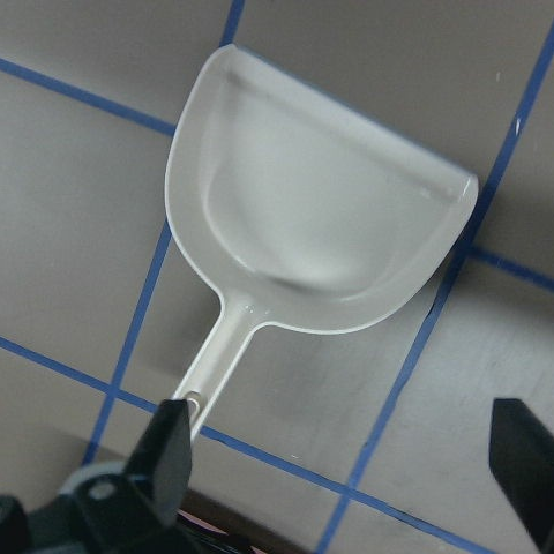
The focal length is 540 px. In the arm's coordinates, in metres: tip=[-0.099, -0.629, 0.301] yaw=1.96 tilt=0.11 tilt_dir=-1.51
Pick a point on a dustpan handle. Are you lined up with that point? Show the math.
Dustpan handle: pixel (209, 372)
Spot straight below the gripper: (361, 262)
Offset right in the picture: about -0.110 m
Offset up in the picture: about -0.070 m
Picture right, in the arm's axes = (cos(yaw), sin(yaw)) = (cos(1.96), sin(1.96)) = (-0.379, 0.925)
Picture up, in the arm's axes = (-sin(yaw), cos(yaw)) = (-0.925, -0.379)
Move = offset right * picture right + offset up * picture up = -0.110 * (-0.379, 0.925) + (-0.070) * (-0.925, -0.379) = (0.106, -0.075) m
Goal = tip + move = (-0.099, -0.629) + (0.106, -0.075) = (0.007, -0.704) m
Length of the move = sqrt(0.106^2 + (-0.075)^2) = 0.130 m
Lined up (within 0.02 m)? 0.130 >= 0.02, so no
